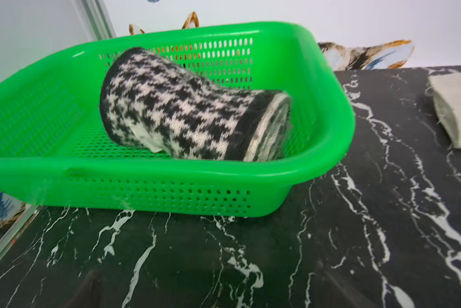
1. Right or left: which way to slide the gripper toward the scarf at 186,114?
left
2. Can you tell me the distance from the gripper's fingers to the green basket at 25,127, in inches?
12.2 in
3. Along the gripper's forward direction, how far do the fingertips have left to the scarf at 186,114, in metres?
0.123 m
